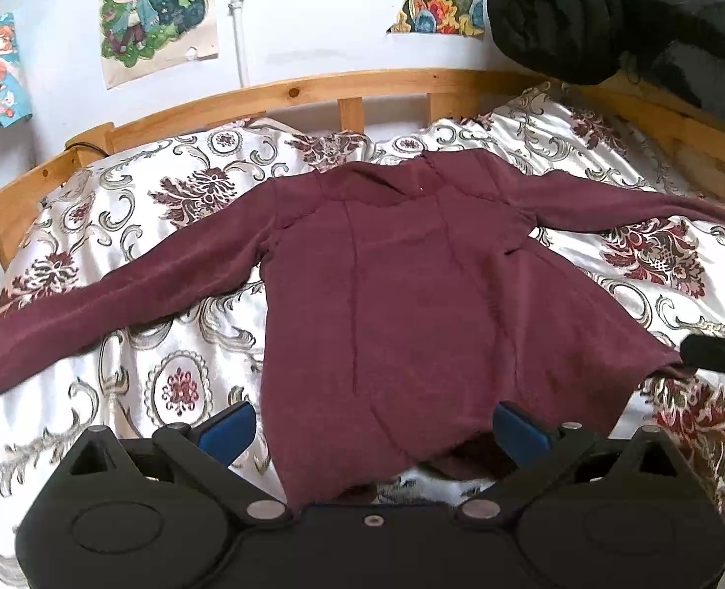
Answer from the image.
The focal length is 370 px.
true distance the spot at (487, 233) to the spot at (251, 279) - 28.9 cm
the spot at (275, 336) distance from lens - 30.9 cm
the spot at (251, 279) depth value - 40.4 cm
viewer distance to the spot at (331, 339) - 30.6 cm
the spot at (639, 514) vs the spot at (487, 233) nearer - the spot at (639, 514)
